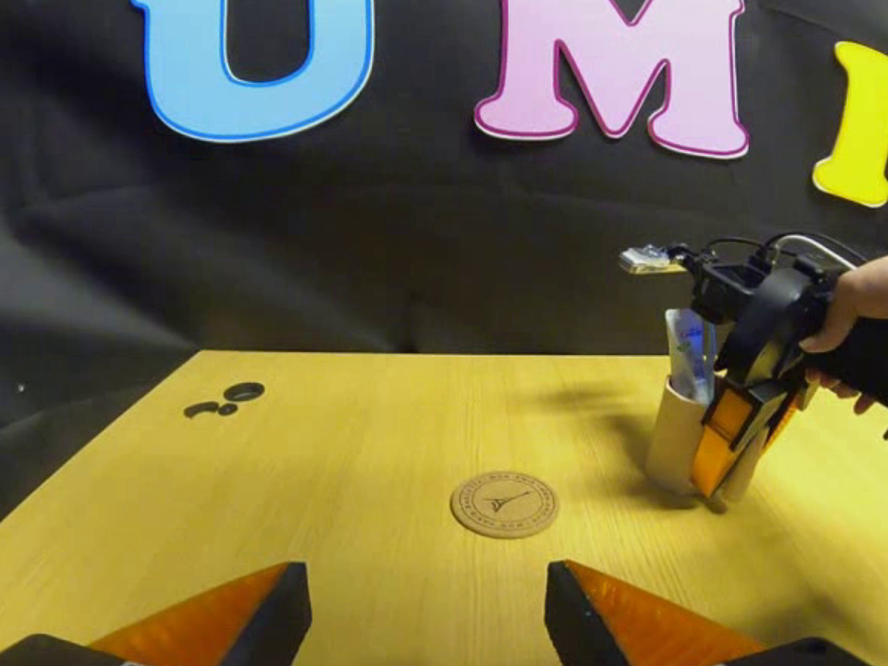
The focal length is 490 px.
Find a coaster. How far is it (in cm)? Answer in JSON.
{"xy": [504, 504], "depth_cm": 36.8}
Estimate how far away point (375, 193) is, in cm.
54.4
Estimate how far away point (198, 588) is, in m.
0.28
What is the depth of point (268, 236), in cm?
56.6
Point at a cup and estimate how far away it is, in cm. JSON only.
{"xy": [672, 444], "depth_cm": 36.4}
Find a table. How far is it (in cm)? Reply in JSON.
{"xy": [374, 437], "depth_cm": 47.2}
